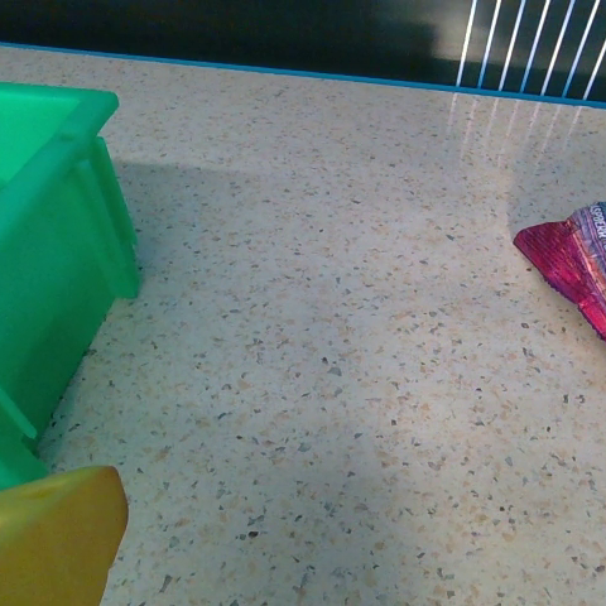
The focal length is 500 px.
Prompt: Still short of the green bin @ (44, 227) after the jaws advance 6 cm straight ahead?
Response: Yes.

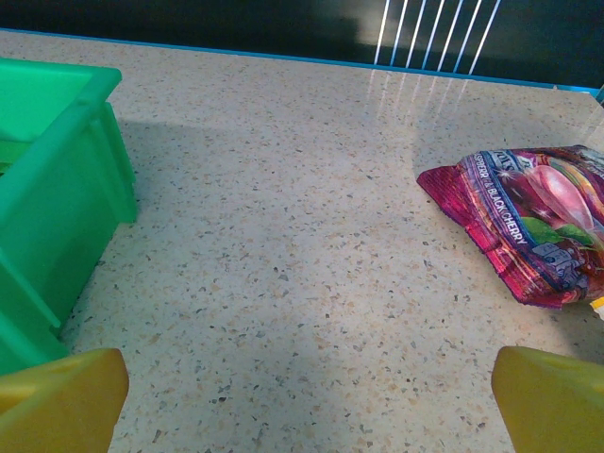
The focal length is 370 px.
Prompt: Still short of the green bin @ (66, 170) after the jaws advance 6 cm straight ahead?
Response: Yes.

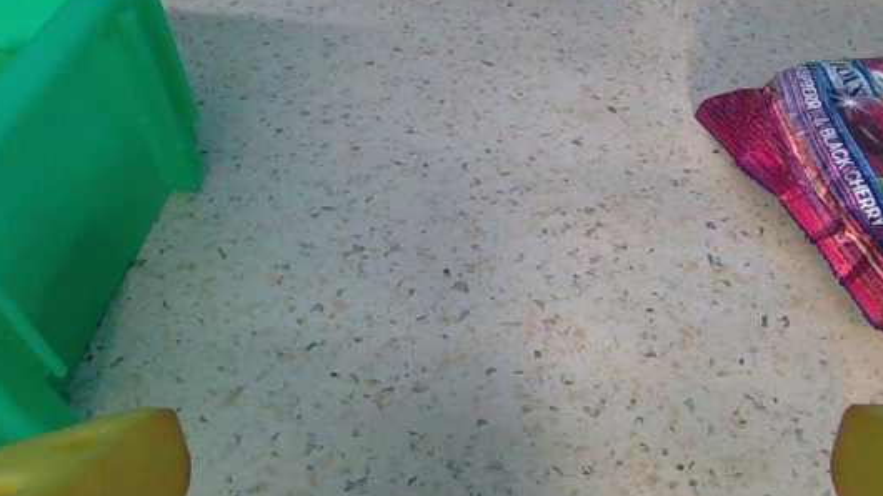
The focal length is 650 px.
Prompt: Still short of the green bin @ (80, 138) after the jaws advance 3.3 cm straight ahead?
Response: Yes.

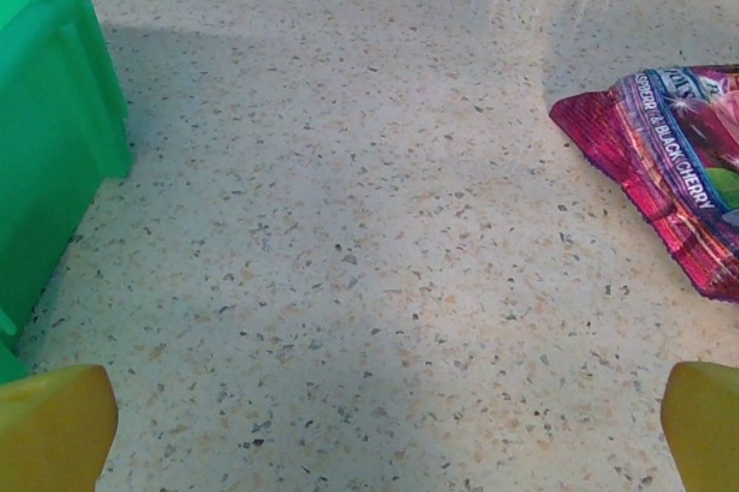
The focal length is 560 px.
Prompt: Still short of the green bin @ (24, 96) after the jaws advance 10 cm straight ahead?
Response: No.

